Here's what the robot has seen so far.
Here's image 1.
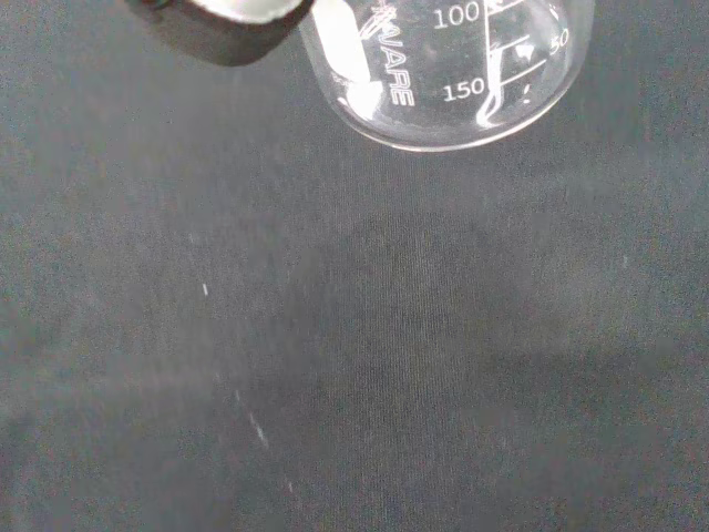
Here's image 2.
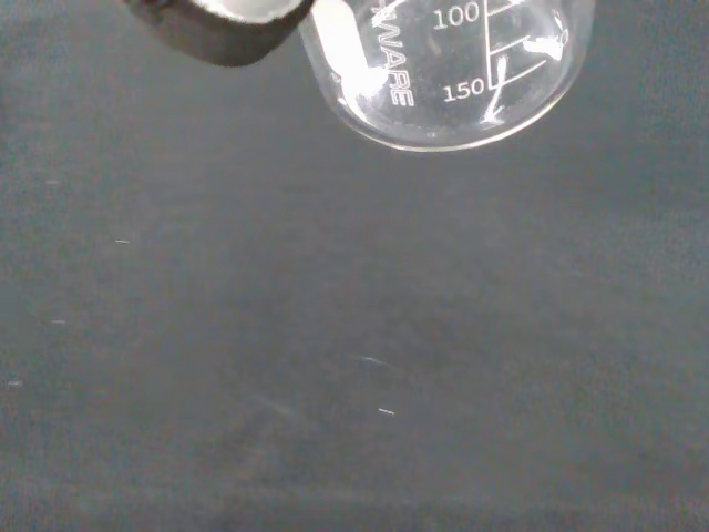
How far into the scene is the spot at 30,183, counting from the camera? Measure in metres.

approximately 0.312 m

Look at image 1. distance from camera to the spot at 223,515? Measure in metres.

approximately 0.164 m

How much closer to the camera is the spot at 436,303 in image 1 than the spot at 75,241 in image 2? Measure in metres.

0.101 m

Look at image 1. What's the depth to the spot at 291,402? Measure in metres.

approximately 0.176 m

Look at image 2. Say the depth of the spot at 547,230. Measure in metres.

approximately 0.257 m

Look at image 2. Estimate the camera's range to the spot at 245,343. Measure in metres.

approximately 0.245 m

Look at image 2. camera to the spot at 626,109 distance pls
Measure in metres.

approximately 0.288 m

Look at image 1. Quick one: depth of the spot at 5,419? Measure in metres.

approximately 0.187 m

